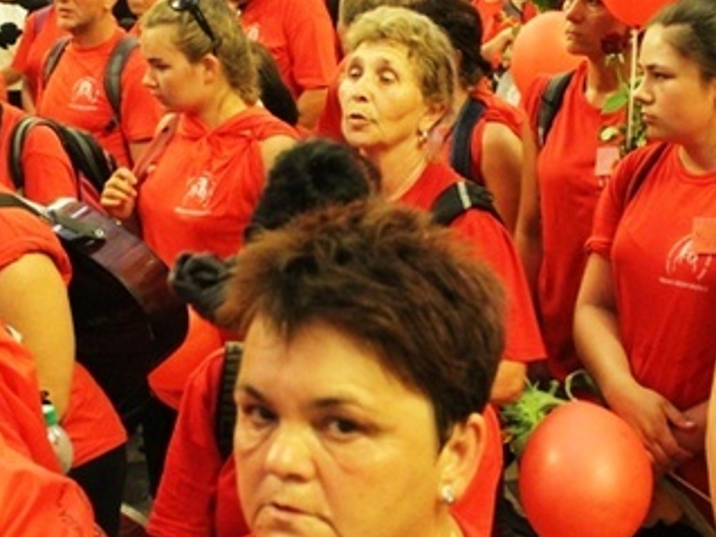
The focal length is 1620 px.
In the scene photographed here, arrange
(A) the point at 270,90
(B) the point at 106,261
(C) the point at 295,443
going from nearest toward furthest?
(C) the point at 295,443 → (B) the point at 106,261 → (A) the point at 270,90

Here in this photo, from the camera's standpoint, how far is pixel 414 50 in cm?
374

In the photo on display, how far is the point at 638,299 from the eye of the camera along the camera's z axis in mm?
3820

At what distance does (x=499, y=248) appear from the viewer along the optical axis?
3.33 m

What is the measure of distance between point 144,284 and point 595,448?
987 millimetres

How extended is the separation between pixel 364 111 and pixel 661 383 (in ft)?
3.01

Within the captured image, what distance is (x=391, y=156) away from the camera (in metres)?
3.69

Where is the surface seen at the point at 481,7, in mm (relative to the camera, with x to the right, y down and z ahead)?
(600, -1274, 7997)

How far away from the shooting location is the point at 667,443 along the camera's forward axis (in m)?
3.68

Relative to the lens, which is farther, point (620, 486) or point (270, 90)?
point (270, 90)

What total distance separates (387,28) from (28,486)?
190 centimetres

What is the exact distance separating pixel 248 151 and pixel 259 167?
0.07 m

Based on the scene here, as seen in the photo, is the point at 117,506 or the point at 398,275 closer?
the point at 398,275

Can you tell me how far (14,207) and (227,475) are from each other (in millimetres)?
869

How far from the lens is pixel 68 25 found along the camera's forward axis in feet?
19.9

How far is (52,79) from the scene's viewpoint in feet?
20.2

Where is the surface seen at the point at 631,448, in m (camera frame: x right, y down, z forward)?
(0.57, 0.38, 3.46)

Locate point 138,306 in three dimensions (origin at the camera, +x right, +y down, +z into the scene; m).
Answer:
(-0.46, 0.08, 3.39)

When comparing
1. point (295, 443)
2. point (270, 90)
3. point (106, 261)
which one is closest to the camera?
point (295, 443)

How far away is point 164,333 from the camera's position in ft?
11.4

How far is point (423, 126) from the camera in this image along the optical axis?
377 centimetres

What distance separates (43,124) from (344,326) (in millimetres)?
2798

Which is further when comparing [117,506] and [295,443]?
[117,506]
